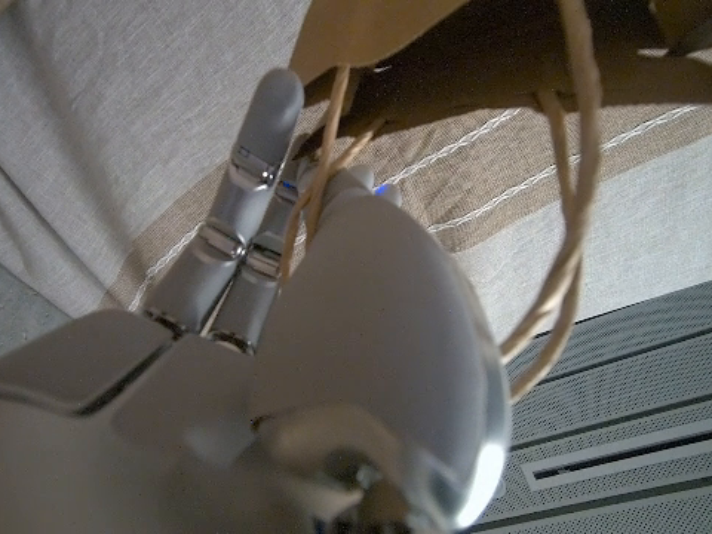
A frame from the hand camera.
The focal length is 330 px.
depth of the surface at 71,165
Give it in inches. 18.7 inches.
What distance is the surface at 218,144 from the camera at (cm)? 46.9 centimeters.
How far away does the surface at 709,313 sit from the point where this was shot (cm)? 124.5 centimeters.
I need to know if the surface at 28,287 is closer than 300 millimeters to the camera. No.
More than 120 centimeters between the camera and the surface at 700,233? No.
